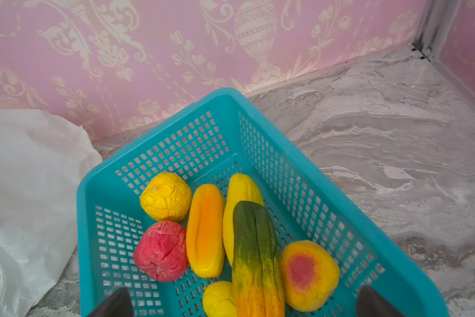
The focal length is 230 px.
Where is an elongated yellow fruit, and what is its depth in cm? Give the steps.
Position in the image: (205, 252)
Endpoints: (204, 184), (205, 277)
Size in the image = sqrt((205 - 204)^2 + (277 - 184)^2) = 93 px
Physical size: about 12.3 cm
Depth = focal length * physical size / size in the image = 230 * 12.3 / 93 = 30.4 cm
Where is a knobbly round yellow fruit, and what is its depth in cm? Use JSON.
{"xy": [167, 196], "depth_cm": 33.8}
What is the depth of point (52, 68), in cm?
46.6
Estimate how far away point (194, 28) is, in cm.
43.5
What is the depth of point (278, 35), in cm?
45.8
